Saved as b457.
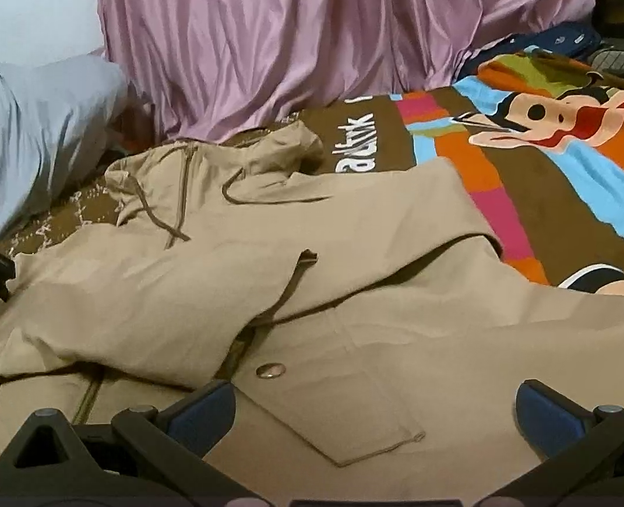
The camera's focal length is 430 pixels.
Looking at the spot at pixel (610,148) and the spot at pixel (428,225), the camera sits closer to the spot at pixel (428,225).
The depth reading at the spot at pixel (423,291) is 23 centimetres.
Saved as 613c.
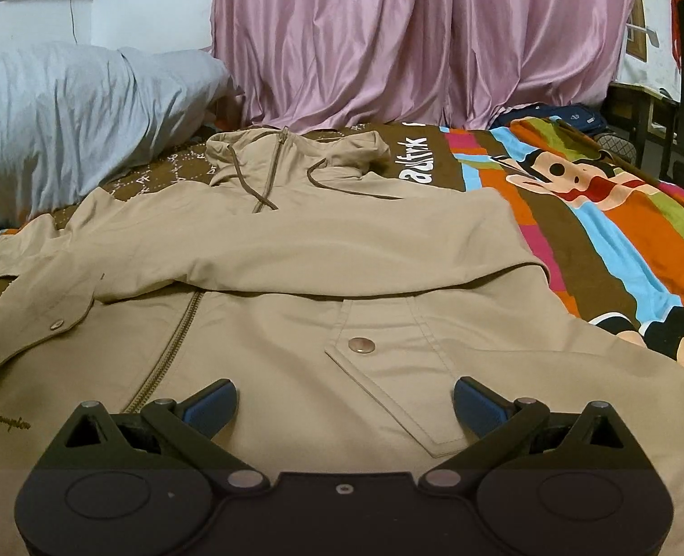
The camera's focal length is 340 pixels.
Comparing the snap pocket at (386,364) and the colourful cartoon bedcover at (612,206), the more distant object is the colourful cartoon bedcover.
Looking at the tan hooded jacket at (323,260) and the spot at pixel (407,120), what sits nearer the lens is the tan hooded jacket at (323,260).
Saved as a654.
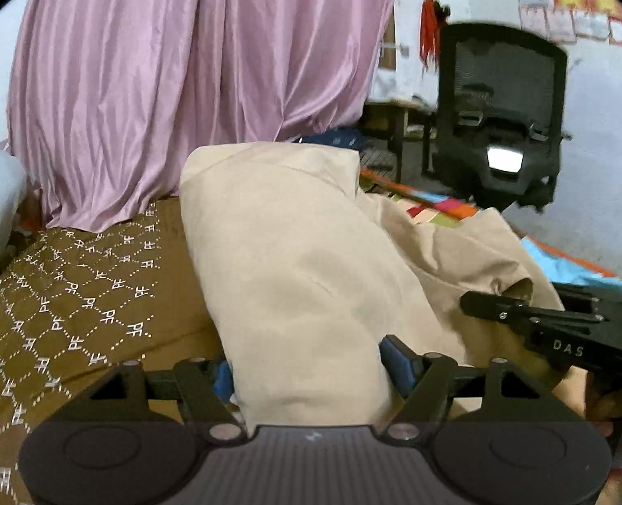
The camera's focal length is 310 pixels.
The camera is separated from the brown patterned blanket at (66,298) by 42 centimetres.
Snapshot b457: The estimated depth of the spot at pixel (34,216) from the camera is 76 centimetres.
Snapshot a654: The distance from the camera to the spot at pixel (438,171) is 99 centimetres.
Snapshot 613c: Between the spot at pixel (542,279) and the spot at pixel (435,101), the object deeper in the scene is the spot at pixel (435,101).
